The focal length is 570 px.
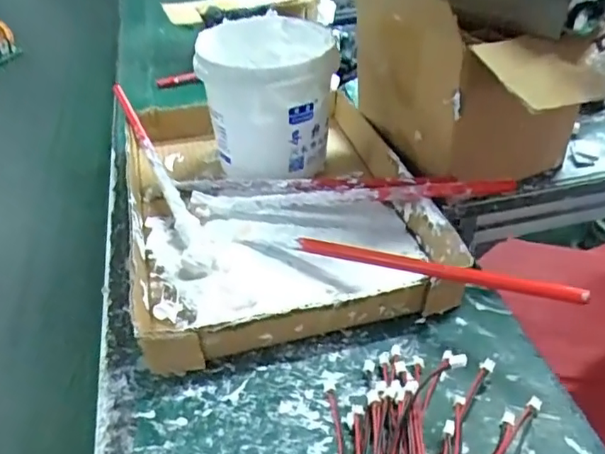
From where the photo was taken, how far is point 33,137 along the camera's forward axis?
0.65 m

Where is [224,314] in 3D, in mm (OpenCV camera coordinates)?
(-55, 62, 403)

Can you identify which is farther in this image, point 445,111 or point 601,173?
point 601,173

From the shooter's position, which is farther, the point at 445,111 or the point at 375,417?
the point at 445,111

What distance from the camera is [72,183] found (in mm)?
578

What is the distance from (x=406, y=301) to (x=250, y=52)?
32.2 centimetres

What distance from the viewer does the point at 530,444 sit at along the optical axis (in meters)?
0.32

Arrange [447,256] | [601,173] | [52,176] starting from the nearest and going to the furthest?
[447,256] < [601,173] < [52,176]

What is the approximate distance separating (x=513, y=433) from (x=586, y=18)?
11.10 inches

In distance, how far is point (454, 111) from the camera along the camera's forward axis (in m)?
0.45

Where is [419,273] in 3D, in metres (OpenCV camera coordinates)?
(0.079, 0.031, 0.382)

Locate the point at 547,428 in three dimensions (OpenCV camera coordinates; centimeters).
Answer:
(14.4, 11.8, 32.9)

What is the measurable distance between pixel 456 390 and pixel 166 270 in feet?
0.77

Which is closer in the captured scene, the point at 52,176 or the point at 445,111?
the point at 445,111

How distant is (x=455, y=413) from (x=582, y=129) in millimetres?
370

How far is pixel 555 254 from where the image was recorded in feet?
3.35

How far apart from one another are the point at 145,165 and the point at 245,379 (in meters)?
0.27

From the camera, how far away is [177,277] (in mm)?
439

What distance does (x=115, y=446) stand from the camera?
33.3cm

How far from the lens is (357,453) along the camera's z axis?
0.32 m

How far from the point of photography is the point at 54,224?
1.797 ft

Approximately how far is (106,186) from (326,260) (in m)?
0.26

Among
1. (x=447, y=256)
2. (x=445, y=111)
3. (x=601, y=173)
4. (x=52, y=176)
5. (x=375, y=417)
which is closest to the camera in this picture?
(x=375, y=417)
